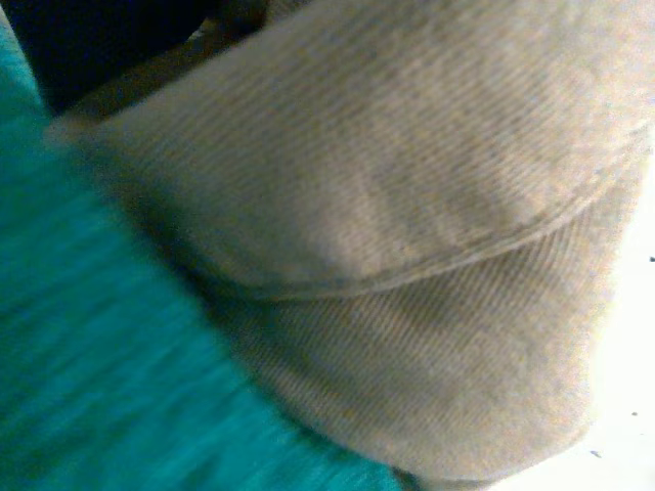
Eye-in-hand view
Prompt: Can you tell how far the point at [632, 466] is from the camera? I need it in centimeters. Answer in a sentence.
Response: The distance from the camera to the point at [632, 466] is 38.4 cm.

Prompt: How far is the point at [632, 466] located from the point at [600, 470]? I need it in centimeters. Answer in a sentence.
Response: From the point at [632, 466] to the point at [600, 470] it is 2.9 cm.

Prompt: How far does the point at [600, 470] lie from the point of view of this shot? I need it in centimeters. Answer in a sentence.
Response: The distance between the lens and the point at [600, 470] is 38.9 cm.

